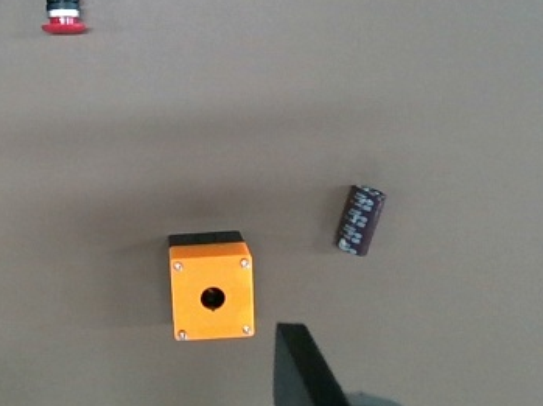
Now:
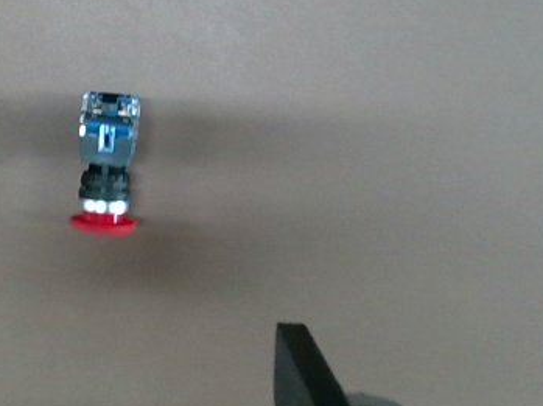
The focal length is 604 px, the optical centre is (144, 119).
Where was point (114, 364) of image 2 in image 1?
[84, 130]
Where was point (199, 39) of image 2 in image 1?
out of view
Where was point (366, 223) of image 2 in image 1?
[237, 13]
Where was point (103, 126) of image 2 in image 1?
out of view
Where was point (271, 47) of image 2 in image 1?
out of view
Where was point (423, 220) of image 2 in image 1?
[274, 7]
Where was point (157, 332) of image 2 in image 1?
[110, 104]
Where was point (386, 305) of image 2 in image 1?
[257, 67]
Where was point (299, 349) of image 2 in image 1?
on the gripper
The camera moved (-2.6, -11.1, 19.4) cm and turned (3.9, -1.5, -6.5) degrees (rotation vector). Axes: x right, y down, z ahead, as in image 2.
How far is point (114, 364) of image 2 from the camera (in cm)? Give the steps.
Same point in image 1: (84, 130)
Lens distortion: small
Corrected for the turn = (84, 130) rotated by (-3.9, 1.5, 6.5) degrees = (97, 165)
Disparity in y = 165 - 364 = -199 px
Pixels from centre = 165 - 119 = 46 px
Depth = (focal length * move down - pixels from centre * move ahead) / disparity = (604 * (-11.1) - 46 * 19.4) / (-199) = (-6704.4 - 892.4) / (-199) = -7596.8 / (-199) = 38.2 cm
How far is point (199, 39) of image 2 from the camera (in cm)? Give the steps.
Same point in image 1: out of view, so can't triangulate
Estimated depth ≈ 35.7 cm
